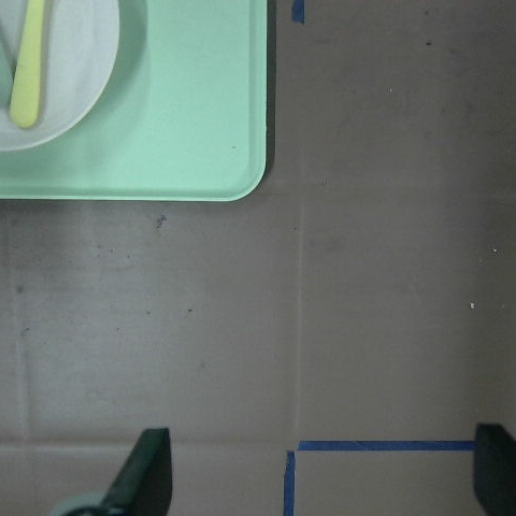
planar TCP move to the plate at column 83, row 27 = Left by 17.6 cm, up by 21.7 cm
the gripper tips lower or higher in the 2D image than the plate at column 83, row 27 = Lower
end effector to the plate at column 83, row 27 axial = 27.2 cm
